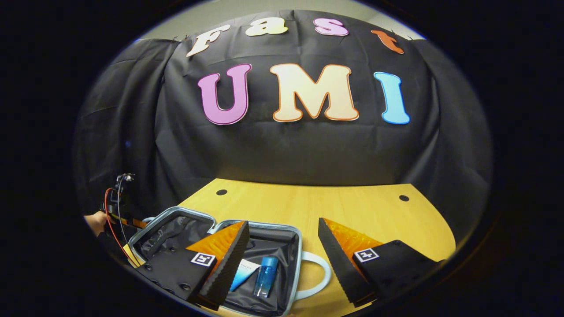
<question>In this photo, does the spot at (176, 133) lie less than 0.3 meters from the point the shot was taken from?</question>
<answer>No</answer>
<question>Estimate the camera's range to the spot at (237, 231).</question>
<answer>0.121 meters</answer>
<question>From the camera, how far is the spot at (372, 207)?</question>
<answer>0.476 meters</answer>
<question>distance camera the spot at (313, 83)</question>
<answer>0.509 meters</answer>
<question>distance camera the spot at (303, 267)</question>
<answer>0.257 meters</answer>
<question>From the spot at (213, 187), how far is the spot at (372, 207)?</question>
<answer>0.762 meters</answer>
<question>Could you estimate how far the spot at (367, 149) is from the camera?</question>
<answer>0.570 meters</answer>
